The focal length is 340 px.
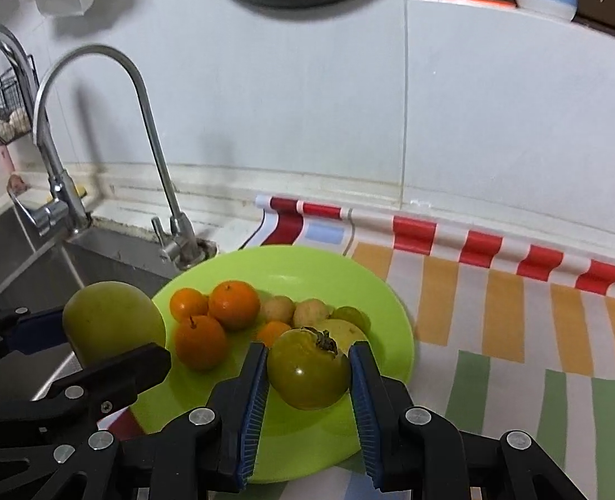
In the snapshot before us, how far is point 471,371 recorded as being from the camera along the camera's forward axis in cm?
22.3

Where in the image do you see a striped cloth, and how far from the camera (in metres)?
[553, 350], 0.223 metres

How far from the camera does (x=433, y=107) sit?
26.8 centimetres

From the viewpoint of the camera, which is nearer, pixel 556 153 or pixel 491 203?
pixel 556 153

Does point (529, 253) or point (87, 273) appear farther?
point (87, 273)

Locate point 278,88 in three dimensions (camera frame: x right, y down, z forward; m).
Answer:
(-0.029, -0.162, 0.317)

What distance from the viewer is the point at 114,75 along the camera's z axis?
383 millimetres

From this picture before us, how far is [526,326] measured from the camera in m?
0.25

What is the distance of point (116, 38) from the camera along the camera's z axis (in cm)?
34.1

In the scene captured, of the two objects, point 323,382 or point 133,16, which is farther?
point 133,16

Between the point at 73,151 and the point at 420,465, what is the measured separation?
0.71 meters

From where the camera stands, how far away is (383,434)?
0.228 ft

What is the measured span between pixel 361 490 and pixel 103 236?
0.47m

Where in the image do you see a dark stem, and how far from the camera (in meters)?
(326, 341), 0.109 meters

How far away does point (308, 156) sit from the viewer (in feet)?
1.15

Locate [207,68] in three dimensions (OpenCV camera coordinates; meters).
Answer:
(-0.110, -0.201, 0.329)

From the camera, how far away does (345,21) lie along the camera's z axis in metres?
0.25

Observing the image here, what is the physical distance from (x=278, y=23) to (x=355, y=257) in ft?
0.80

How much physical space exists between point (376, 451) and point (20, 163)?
107.0cm

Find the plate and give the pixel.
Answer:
(387, 316)
